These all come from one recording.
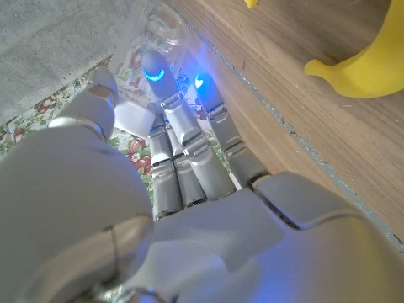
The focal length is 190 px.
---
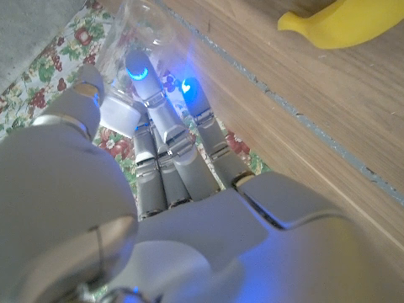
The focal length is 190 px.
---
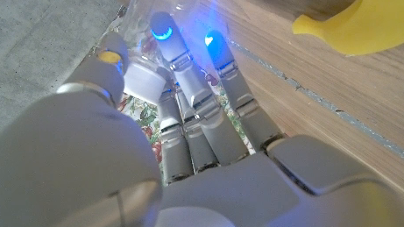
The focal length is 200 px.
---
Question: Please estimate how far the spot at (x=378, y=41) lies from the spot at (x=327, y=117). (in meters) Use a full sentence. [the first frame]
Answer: The straight-line distance between the spot at (x=378, y=41) and the spot at (x=327, y=117) is 0.116 metres.

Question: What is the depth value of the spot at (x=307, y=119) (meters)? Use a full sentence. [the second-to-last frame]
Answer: Seen from the camera, the spot at (x=307, y=119) lies at a depth of 0.305 metres.

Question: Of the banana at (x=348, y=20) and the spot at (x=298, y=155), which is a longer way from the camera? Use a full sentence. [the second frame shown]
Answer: Seen from the camera, of the banana at (x=348, y=20) and the spot at (x=298, y=155) the further one is the spot at (x=298, y=155).

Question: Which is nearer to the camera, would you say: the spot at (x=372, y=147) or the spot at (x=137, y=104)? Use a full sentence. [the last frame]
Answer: Of the two, the spot at (x=372, y=147) and the spot at (x=137, y=104), the one nearest the camera is the spot at (x=372, y=147).

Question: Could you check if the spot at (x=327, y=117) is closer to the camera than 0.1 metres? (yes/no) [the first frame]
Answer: No.

